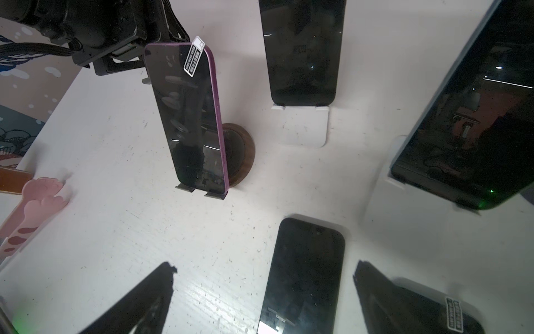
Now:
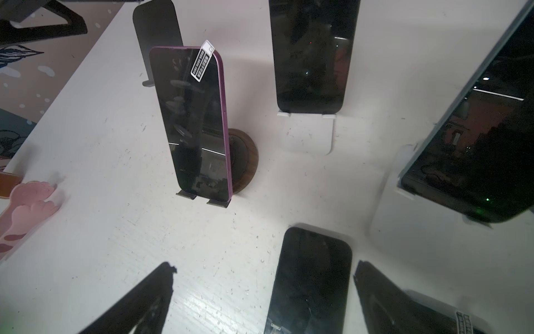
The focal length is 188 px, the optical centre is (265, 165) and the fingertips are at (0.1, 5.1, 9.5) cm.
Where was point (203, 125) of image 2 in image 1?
[201, 122]
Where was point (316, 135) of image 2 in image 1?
[311, 128]
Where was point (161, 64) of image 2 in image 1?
[156, 60]
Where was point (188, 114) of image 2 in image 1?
[184, 109]
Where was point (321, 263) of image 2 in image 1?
[315, 251]
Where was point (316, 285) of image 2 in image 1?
[310, 273]
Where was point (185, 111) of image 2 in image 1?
[181, 106]
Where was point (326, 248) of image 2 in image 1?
[320, 237]
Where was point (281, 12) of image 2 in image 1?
[278, 5]
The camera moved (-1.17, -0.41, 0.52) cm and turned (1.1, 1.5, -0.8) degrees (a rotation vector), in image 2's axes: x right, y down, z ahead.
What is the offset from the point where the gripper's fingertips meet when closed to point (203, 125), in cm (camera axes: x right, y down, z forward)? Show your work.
Match in image 1: (201, 122)
Lens distortion: small
With the camera's turn undone = (201, 122) rotated by (-1.1, -1.5, 0.8) degrees = (196, 124)
Parallax in x = 196 - 203 = -7 px, too small to triangulate
Depth by eye ~ 17.9 cm
Right of the camera ~ -6.0 cm
Down from the camera ~ -3.5 cm
From the fingertips = (right, down, depth) - fingertips = (-6.0, -3.5, 17.9) - (0.1, 5.1, 9.5) = (-6.1, -8.6, 8.4) cm
Between the fingers? no
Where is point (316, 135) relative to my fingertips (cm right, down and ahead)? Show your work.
Match in image 1: (311, 128)
Lens distortion: small
With the camera's turn undone = (311, 128) rotated by (-1.1, -1.5, 0.8) degrees = (306, 133)
Parallax in x = 306 - 316 = -10 px
Pixels from centre = 306 - 265 = 41 px
Depth = (focal length * move right - pixels from centre * move ahead) / parallax = (188 * (-1.17) - 41 * 0.52) / (-10) = (-219.96 - 21.32) / (-10) = -241.28 / (-10) = 24.1 cm
Right of the camera ~ 6.6 cm
Down from the camera ~ -3.5 cm
From the fingertips = (right, down, depth) - fingertips = (6.6, -3.5, 24.1) - (0.1, 5.1, 9.5) = (6.5, -8.6, 14.6) cm
Between the fingers? no
